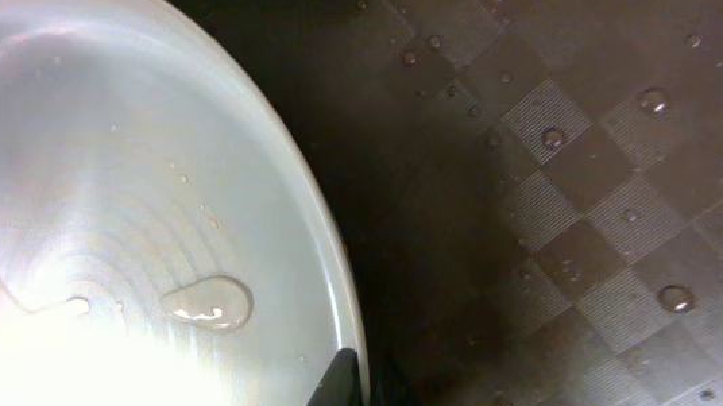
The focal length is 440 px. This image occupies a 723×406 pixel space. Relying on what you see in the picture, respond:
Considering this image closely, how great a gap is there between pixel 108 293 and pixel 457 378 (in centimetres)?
9.7

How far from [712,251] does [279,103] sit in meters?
0.10

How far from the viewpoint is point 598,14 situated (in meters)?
0.08

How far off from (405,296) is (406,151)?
3.2 centimetres

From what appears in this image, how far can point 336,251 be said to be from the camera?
0.316 feet

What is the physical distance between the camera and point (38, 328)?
5.22 inches

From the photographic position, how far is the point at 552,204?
8.8 cm

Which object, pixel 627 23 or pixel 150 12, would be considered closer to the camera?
pixel 627 23

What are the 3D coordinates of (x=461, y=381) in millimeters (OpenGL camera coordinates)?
(22, -39, -96)

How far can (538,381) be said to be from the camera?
9.0 cm

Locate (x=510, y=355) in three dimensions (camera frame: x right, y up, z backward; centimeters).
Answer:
(3.2, -3.2, -9.2)

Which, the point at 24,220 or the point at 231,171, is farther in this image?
the point at 24,220

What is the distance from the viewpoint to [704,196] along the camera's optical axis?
0.259 feet

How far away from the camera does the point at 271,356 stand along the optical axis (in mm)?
108

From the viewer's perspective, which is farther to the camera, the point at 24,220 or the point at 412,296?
the point at 24,220

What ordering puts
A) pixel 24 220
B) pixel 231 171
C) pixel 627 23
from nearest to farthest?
pixel 627 23
pixel 231 171
pixel 24 220

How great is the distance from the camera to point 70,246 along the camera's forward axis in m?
0.13

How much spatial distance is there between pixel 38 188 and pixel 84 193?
1.8 centimetres

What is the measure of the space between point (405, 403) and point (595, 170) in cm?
5.7

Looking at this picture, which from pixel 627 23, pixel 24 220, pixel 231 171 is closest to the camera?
pixel 627 23

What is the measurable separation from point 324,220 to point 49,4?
97 millimetres

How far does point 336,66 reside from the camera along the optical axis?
10.1 cm

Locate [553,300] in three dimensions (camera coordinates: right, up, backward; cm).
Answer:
(3.9, -2.0, -8.8)
